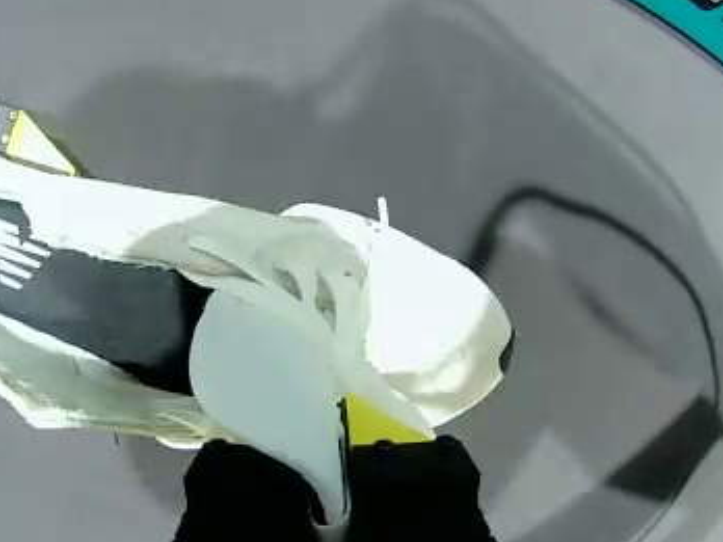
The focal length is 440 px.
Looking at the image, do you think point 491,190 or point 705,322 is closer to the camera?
point 491,190

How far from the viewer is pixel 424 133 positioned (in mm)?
225

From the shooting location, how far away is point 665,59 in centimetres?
26.5

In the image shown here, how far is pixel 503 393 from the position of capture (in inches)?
9.66

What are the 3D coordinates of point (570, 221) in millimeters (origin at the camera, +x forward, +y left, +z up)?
(248, -128, 29)

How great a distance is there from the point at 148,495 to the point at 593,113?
0.359 meters

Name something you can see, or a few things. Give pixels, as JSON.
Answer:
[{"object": "shoe tongue", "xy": [262, 372]}]

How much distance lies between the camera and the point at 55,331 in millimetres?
156

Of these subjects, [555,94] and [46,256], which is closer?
[46,256]

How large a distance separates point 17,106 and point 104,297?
13.3 cm

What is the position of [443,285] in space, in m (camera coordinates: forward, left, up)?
(0.179, -0.034, -0.006)

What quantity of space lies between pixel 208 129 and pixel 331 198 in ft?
0.232

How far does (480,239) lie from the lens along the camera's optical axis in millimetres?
235

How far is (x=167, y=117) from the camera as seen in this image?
19.6 centimetres

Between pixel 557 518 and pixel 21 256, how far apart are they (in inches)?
14.42

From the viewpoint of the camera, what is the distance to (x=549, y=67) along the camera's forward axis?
0.240 meters

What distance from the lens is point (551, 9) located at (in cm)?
23.8

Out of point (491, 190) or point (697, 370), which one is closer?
point (491, 190)
